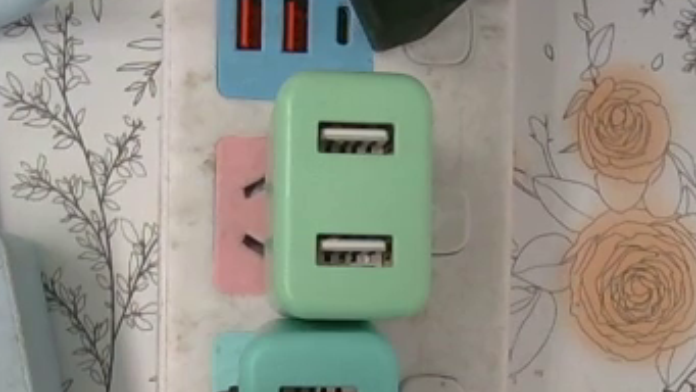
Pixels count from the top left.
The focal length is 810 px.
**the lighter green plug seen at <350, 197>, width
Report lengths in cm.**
2.6

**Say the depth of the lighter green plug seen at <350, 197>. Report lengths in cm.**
13.1

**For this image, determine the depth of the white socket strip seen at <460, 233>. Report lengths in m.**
0.178

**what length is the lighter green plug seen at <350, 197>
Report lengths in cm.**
4.0

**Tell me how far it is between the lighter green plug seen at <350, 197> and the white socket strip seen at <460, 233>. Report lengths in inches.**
2.1

